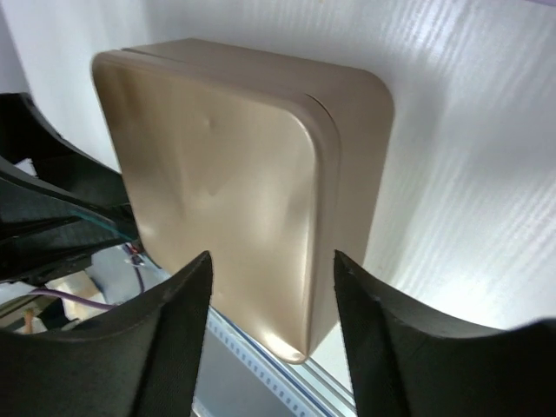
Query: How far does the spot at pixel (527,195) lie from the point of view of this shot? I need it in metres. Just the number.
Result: 0.148
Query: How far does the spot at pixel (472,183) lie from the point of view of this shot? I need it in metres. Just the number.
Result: 0.162
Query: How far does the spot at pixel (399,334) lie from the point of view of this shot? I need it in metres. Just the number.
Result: 0.071
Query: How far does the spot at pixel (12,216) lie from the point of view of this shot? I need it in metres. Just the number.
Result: 0.193
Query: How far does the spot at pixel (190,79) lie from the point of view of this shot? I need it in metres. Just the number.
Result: 0.162
